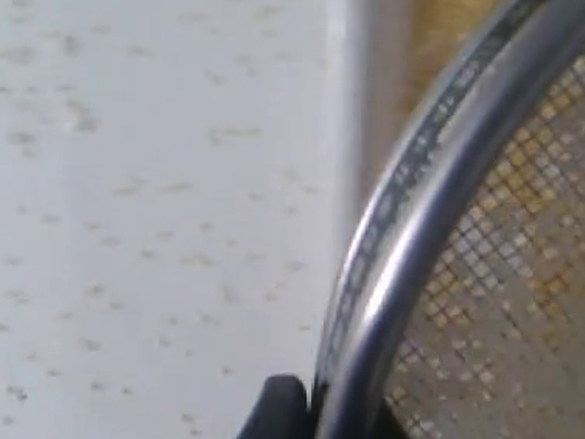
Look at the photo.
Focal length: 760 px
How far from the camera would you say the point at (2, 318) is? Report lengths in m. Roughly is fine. 0.17
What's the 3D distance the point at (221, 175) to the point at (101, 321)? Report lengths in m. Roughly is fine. 0.04
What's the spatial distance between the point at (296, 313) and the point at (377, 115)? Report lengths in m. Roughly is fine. 0.05
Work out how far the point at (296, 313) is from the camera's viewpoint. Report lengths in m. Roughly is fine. 0.18
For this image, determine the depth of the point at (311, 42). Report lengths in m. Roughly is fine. 0.17
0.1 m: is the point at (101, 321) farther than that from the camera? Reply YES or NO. YES
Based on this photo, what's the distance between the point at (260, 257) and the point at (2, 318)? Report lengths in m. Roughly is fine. 0.06
